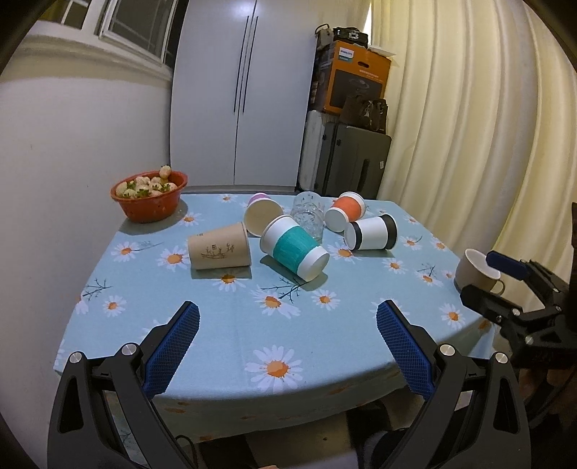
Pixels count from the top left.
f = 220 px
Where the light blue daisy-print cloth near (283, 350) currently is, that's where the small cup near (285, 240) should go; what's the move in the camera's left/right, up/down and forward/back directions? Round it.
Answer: 0 cm left, then 13 cm down, then 9 cm back
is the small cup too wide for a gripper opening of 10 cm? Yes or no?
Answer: no
